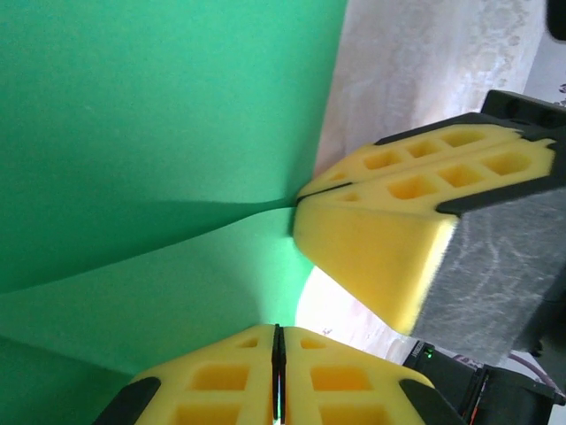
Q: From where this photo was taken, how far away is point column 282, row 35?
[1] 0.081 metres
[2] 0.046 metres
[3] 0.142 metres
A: [1]
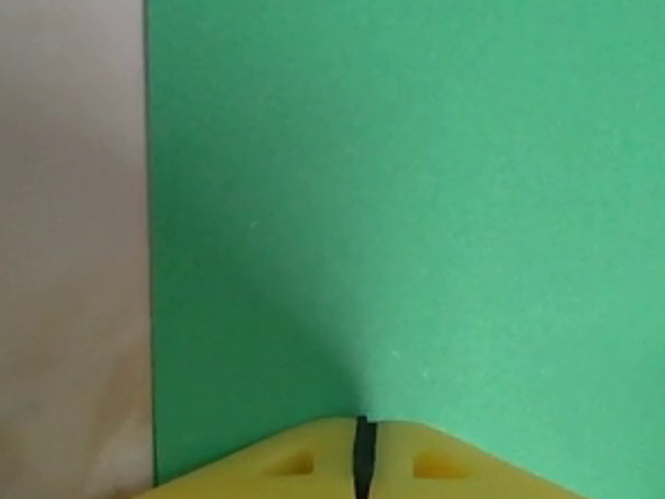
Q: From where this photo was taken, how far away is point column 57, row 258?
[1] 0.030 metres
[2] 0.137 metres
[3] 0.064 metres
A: [3]
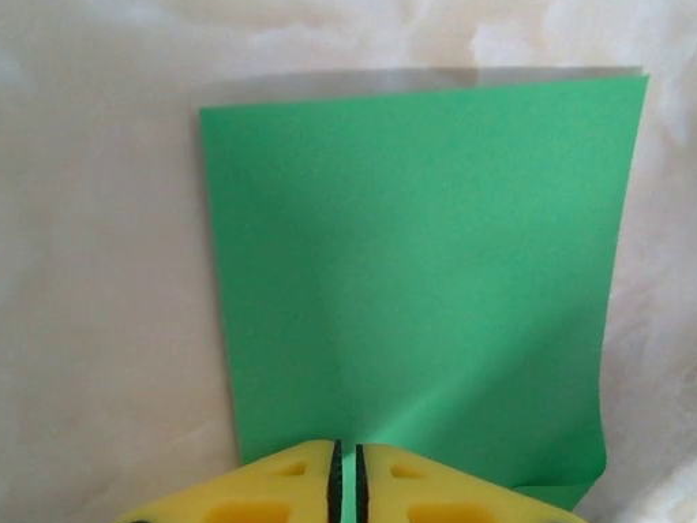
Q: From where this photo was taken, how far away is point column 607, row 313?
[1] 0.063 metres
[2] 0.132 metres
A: [2]
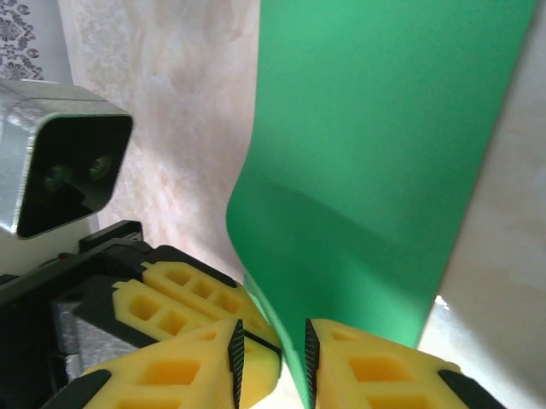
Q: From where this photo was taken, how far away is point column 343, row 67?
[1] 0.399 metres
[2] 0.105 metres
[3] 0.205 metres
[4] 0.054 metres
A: [2]
